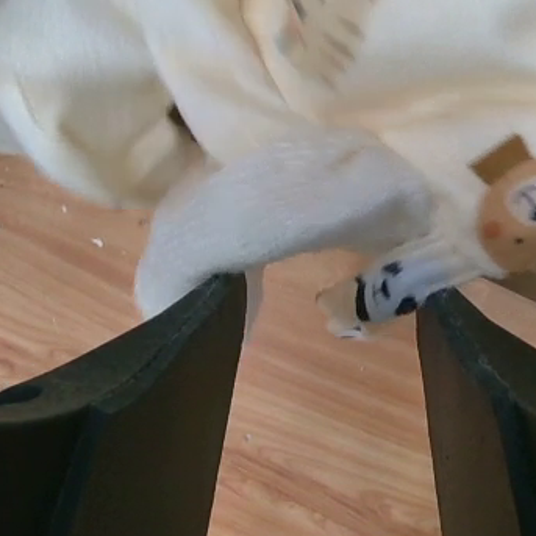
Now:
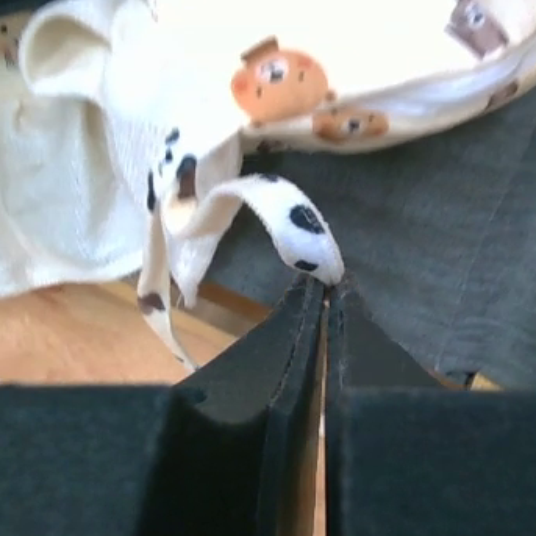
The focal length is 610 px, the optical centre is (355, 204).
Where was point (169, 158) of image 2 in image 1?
moved
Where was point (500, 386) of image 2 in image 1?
out of view
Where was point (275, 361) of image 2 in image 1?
on the gripper
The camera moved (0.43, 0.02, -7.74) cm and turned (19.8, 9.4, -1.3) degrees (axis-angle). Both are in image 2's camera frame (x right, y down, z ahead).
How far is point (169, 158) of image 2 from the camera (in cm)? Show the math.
Match in image 1: it moved, so can't triangulate
Depth ≈ 16.7 cm
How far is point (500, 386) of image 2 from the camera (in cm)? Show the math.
Match in image 1: out of view, so can't triangulate
Depth ≈ 28.4 cm
